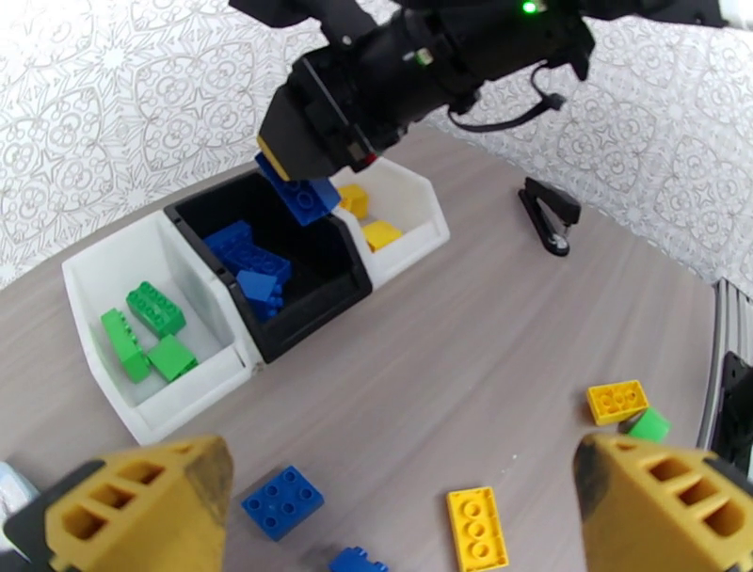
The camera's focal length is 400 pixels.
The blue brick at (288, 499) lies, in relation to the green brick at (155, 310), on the right side of it in the image.
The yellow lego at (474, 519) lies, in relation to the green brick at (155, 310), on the right side of it in the image.
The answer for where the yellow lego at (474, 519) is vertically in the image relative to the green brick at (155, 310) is down.
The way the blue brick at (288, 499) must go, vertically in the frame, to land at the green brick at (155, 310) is up.
